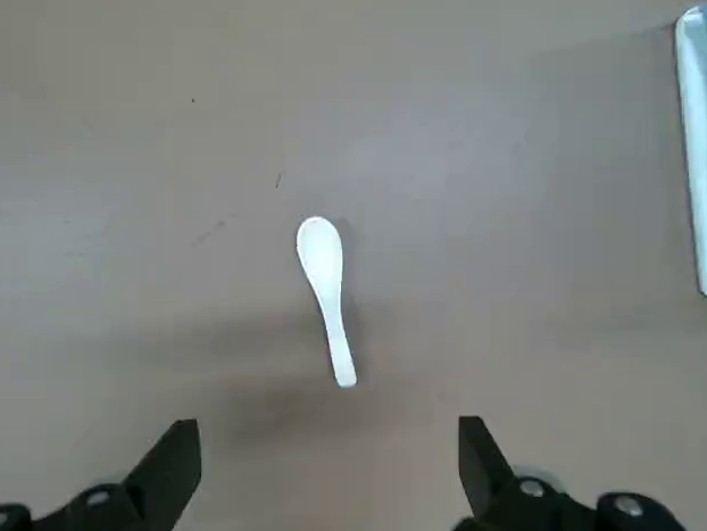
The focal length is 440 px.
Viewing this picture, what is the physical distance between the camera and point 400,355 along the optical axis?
1.223ft

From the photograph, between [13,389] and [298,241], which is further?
[13,389]

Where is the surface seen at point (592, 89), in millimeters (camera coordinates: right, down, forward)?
(197, -145, 358)

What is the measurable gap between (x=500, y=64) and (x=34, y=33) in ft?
1.269

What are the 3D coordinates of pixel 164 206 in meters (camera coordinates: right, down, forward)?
(-0.159, -0.050, 0.371)

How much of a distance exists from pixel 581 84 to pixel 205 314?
0.367m

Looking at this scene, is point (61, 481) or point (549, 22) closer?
point (549, 22)

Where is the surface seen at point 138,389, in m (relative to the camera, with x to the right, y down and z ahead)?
(-0.186, 0.107, 0.379)

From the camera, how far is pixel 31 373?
0.380 meters

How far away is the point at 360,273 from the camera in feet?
1.215

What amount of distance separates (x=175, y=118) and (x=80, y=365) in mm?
227

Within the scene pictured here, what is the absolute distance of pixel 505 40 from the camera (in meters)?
0.358

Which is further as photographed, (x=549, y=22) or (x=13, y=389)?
(x=13, y=389)

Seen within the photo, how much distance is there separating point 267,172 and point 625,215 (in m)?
0.301

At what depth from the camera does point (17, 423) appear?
15.07 inches

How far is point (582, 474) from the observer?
0.374m

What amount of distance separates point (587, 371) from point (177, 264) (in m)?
0.359

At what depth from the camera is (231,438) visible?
0.379 m

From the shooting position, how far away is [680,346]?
0.366 meters

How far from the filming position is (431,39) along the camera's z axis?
359mm

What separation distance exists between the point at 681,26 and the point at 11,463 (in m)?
0.673
